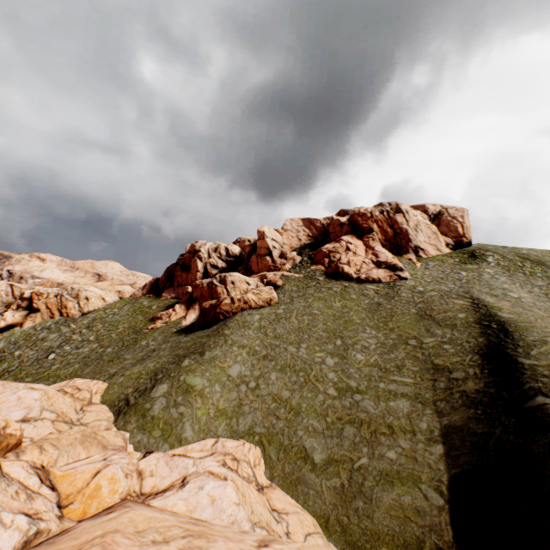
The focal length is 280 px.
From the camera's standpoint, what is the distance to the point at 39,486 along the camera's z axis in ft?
32.5

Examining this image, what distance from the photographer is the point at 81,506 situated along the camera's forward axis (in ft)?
33.2

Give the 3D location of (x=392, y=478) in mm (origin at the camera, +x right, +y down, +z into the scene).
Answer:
(6422, 11126, 15055)

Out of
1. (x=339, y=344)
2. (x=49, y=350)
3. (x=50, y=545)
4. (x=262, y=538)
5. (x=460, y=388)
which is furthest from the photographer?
(x=49, y=350)

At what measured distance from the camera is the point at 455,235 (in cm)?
5428

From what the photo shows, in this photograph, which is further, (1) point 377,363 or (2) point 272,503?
(1) point 377,363

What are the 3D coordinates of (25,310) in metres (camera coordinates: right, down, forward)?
(-44.97, 6.42, 49.53)

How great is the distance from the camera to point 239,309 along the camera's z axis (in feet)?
114

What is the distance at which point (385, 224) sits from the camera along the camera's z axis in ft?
163

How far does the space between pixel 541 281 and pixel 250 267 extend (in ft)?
148

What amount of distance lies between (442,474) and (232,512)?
1124 cm

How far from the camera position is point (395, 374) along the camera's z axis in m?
23.2

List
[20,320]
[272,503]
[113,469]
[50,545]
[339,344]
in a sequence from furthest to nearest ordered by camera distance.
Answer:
[20,320] > [339,344] > [272,503] > [113,469] > [50,545]

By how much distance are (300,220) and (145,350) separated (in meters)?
39.2

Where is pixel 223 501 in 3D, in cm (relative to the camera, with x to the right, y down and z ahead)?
(-208, 922, 1120)

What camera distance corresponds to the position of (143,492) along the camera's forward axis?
1134 cm

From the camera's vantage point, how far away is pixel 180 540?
22.8 feet

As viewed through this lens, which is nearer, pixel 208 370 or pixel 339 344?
pixel 208 370

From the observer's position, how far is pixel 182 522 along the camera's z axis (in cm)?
796

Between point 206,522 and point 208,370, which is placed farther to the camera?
point 208,370

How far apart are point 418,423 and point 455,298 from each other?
20.8 meters

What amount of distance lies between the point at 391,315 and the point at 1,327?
6063 centimetres

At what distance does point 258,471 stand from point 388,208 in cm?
4725
